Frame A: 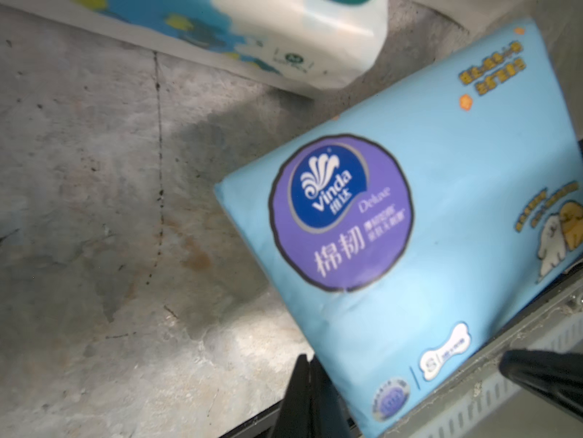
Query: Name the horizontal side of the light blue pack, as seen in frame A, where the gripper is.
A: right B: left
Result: B
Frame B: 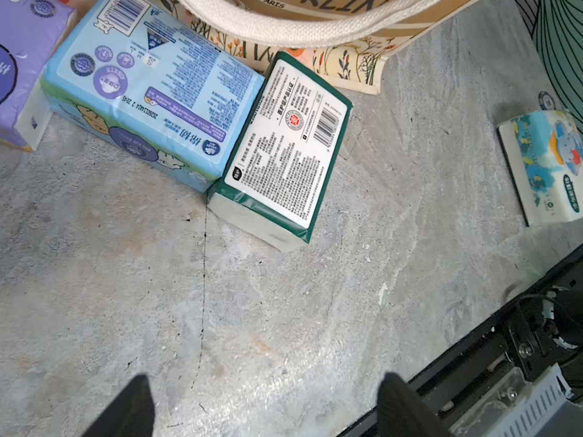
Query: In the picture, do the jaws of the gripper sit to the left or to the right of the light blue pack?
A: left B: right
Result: B
